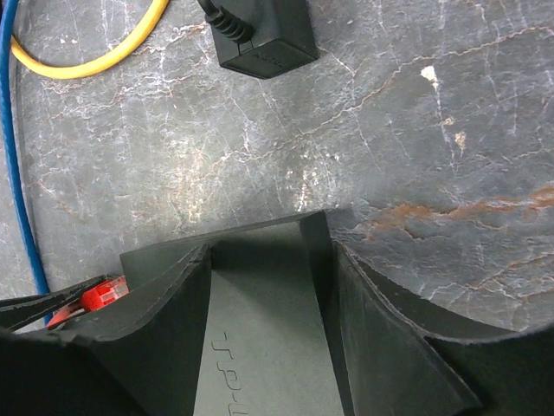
Query: Which is closest to the camera between the spot at pixel (465,211) and the spot at pixel (77,177)? Format: JSON
Result: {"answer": "spot at pixel (465,211)"}
Query: What depth would a depth sensor at the camera report for the spot at pixel (12,229)? In centimetres, please. Format: JSON
Result: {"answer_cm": 27}
Query: Depth estimate for the spot at pixel (341,297), please. In centimetres, please. Format: JSON
Result: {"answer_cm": 13}
Query: is the spot at pixel (87,135) further away than 9 cm from cam
Format: JSON
Result: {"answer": true}
Query: depth from camera for the spot at pixel (100,185)
In centimetres, please. Format: JSON
Result: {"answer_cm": 22}
Query: Guess how far the spot at pixel (50,197) is from the lens. In centimetres, please. Format: JSON
Result: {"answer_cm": 24}
